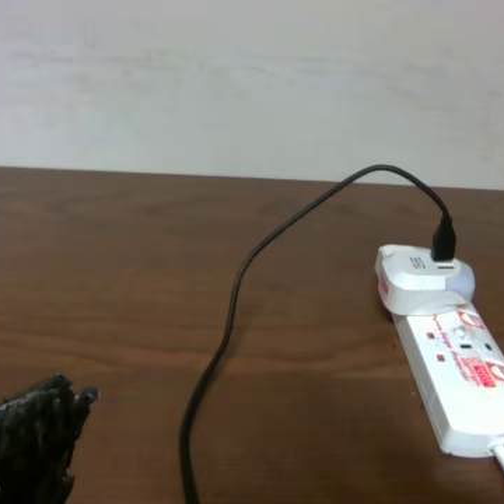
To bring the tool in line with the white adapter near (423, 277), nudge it right.
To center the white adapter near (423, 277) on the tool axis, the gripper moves 0.096 m to the right and 0.088 m down.
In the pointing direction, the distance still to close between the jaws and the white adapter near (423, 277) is 0.228 m.
